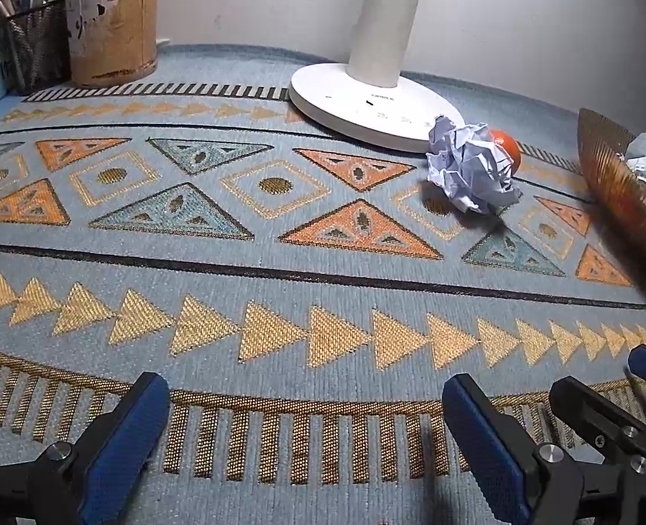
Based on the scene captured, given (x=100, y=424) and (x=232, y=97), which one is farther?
(x=232, y=97)

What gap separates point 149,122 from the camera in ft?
0.76

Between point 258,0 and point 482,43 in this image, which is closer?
point 258,0

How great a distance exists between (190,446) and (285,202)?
0.13m

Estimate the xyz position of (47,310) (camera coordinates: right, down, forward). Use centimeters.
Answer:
(-11.9, 2.0, 12.2)

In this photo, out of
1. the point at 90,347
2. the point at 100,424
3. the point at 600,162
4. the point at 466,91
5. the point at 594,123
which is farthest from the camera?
the point at 466,91

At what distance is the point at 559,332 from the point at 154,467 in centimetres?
20.5

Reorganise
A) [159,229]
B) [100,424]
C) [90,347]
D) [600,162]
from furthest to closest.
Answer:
[600,162] → [159,229] → [90,347] → [100,424]

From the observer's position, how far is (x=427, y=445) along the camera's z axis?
11.9 centimetres

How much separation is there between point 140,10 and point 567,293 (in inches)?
16.06

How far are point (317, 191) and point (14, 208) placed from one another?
0.613 ft

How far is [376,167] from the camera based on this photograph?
0.24 metres

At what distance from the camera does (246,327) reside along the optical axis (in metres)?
0.14

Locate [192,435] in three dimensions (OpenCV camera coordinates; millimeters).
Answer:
(-43, 58, 106)

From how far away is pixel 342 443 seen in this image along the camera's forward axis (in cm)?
11.5

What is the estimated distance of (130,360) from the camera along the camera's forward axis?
0.12 m

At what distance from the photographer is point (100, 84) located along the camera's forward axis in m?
0.27

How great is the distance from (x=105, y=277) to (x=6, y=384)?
67 millimetres

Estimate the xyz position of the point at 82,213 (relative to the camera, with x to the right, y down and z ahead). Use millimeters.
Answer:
(-129, -28, 163)

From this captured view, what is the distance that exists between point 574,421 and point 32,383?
0.22m

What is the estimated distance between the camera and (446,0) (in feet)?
0.99

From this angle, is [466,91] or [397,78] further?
[466,91]

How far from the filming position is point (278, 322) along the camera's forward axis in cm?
14.3
